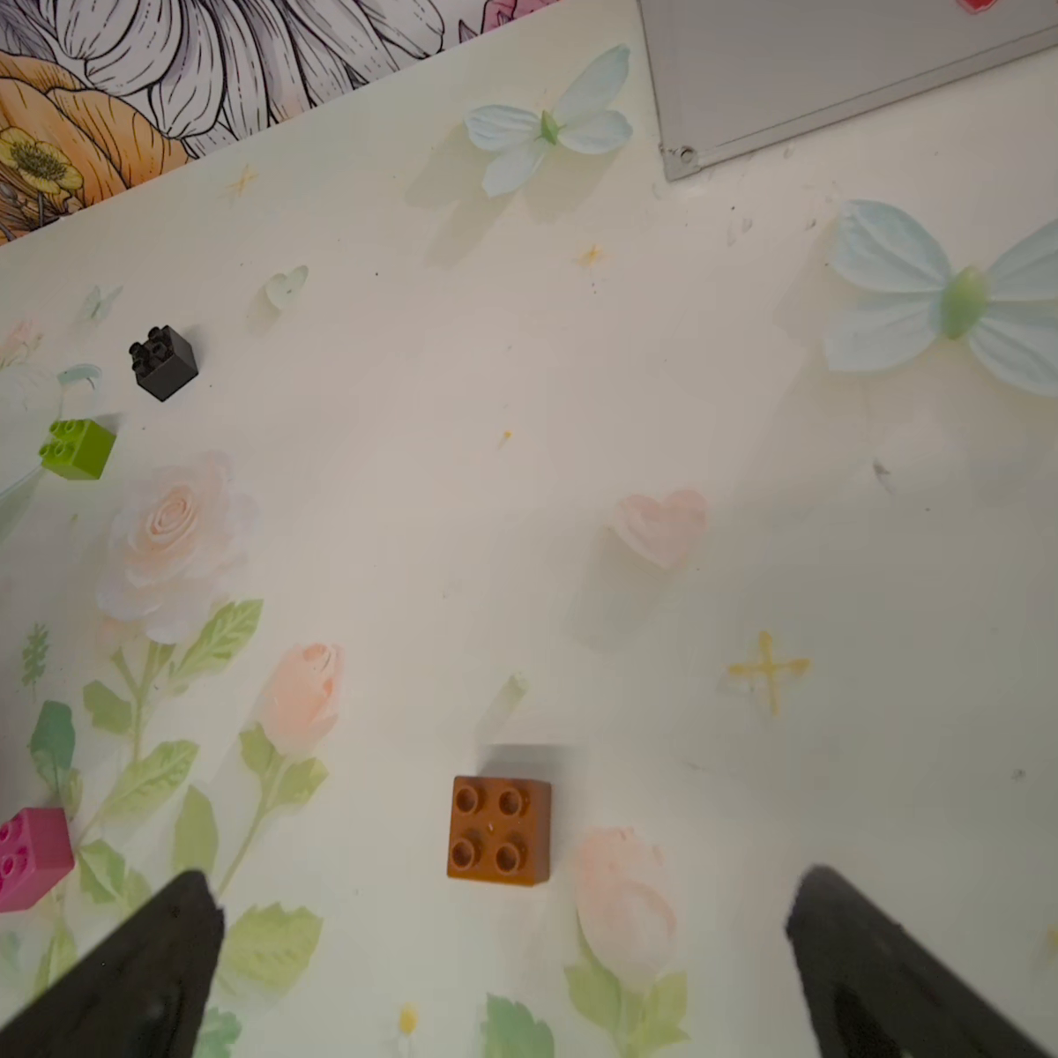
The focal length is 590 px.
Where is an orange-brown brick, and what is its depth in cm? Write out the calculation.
Location: (503, 809)
Opposite edges: (451, 827), (550, 834)
Size in the image = √((550 - 451)² + (834 - 827)²) = 99 px
Real size ≈ 3.5 cm
Depth = focal length · real size / size in the image = 590 · 3.5 / 99 = 20.9 cm
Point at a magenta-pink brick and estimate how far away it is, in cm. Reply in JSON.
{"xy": [21, 861], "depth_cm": 27.4}
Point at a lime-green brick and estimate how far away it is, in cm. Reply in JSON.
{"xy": [80, 443], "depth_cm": 38.3}
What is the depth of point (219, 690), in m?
0.295
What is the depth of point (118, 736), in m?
0.308
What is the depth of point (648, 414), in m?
0.261
